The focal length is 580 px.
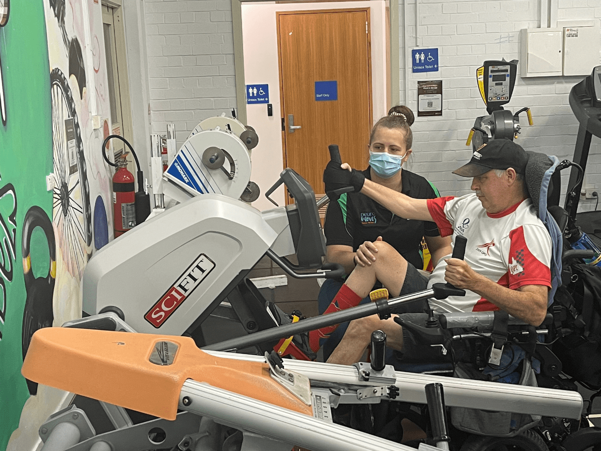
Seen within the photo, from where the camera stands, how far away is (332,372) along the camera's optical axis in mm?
1634

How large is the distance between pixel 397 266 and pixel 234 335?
4.22ft

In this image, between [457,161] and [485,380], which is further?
[457,161]

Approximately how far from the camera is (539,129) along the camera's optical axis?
5555 millimetres

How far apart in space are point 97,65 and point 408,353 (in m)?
2.89

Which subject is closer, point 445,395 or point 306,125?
point 445,395

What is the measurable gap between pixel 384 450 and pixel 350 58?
19.2 ft

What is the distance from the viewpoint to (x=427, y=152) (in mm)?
5570

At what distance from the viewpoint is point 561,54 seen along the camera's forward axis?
5.34 m

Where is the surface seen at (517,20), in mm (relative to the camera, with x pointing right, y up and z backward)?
(1991, 1879, -5348)

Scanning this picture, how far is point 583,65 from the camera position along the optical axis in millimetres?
5383

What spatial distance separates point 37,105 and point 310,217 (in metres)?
1.41

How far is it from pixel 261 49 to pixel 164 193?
12.7 ft

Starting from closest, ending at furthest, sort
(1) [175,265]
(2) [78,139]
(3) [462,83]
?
(1) [175,265] < (2) [78,139] < (3) [462,83]

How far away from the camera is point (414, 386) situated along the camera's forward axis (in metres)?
1.63

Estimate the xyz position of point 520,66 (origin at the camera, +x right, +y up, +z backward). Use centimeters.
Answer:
(206, 149, -545)

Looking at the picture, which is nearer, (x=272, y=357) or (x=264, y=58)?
(x=272, y=357)

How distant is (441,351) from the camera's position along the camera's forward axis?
6.70 feet

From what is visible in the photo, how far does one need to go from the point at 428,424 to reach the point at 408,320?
0.38 meters

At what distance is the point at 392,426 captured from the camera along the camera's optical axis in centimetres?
200

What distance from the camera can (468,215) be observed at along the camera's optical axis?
91.7 inches

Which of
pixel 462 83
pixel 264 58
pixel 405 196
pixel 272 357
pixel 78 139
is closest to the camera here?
pixel 272 357

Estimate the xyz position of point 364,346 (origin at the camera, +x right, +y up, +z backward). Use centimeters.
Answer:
(25, -47, -225)
